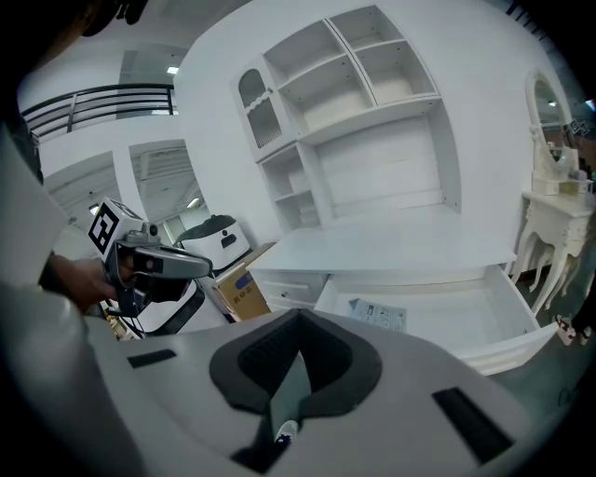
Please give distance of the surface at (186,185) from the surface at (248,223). ~393 centimeters.
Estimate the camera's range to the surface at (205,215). ~493 centimeters.
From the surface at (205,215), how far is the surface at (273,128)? ~561 centimeters.
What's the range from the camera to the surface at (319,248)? ~60 centimeters.
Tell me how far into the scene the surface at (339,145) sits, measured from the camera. ~75 centimeters.
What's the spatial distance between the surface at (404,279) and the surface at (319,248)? ~34 centimeters.
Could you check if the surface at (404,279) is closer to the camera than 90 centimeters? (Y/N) Y.
